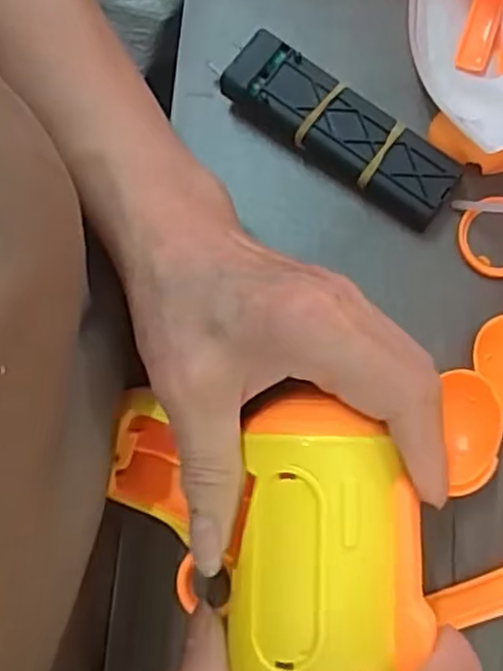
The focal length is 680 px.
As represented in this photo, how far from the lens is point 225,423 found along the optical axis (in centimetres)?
22.0

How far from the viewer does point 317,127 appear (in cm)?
28.1

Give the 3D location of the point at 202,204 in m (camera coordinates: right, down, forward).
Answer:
(-0.017, -0.049, 0.249)

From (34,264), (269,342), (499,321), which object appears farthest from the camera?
(499,321)

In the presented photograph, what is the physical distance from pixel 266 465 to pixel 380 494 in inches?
1.43

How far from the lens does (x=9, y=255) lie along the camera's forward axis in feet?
0.603

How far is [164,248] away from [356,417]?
0.085 metres

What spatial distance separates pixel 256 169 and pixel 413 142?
7.3cm

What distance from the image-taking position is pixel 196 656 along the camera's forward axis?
228mm

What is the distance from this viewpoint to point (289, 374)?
0.214 m

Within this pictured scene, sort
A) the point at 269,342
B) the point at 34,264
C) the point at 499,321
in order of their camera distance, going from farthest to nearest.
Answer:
the point at 499,321 → the point at 269,342 → the point at 34,264

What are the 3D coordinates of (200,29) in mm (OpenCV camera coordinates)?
(-24, -147, 315)

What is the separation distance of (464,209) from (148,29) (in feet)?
0.820

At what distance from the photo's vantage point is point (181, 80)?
0.315 meters

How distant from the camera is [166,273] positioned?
8.95 inches

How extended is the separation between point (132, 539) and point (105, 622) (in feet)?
0.103

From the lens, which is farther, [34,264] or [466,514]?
[466,514]

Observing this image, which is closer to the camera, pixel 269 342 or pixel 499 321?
pixel 269 342

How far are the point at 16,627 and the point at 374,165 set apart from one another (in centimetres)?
20.1

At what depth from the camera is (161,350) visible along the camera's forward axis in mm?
222

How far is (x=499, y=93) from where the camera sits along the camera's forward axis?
0.882 feet

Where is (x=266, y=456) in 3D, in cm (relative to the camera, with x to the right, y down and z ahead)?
(0.6, 3.7, 22.0)
